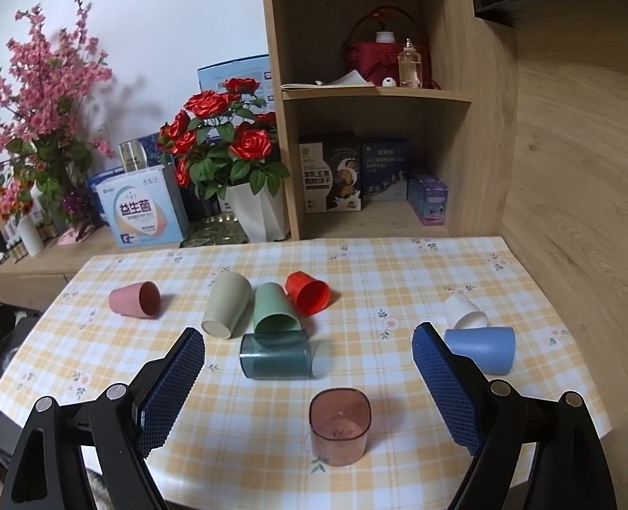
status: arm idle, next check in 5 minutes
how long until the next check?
the next check is in 5 minutes.
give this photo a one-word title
cups
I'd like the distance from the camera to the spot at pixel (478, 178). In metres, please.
~0.598 m
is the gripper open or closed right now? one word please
open
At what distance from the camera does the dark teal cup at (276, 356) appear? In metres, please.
~0.361 m
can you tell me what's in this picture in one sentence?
a black gripper reaches over a table with a yellow and white checked cloth and several colourful cups on it, with flowers, boxes and a wooden shelf behind.
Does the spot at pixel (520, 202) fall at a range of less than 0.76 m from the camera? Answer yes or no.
yes
